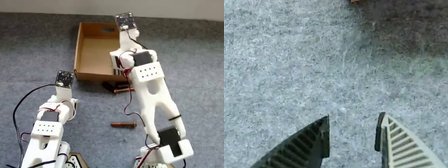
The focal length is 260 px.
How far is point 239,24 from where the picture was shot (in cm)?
16.0

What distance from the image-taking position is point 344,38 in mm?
153

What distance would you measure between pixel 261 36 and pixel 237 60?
0.020 metres

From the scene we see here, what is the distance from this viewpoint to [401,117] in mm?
145

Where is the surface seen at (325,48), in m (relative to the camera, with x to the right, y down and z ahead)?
(-0.006, -0.021, 0.154)

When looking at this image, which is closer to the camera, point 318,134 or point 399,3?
point 318,134

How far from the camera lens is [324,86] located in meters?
0.150

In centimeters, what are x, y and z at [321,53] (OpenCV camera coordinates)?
(-0.8, -1.8, 15.3)

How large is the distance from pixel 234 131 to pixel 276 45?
56 mm

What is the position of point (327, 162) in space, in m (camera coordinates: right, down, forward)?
(-0.005, 0.043, 0.145)

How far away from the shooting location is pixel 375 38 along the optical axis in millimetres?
152

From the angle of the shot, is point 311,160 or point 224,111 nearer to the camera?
point 311,160

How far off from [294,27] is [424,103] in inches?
3.44

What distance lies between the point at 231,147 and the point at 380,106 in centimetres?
8.8

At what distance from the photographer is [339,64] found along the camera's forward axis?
0.152 m

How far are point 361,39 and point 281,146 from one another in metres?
0.079

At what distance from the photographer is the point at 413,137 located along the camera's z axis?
0.107 meters

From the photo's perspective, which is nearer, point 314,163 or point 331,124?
point 314,163

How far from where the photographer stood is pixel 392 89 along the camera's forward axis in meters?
0.147

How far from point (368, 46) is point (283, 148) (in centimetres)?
7.8

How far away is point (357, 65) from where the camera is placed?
15.1 centimetres
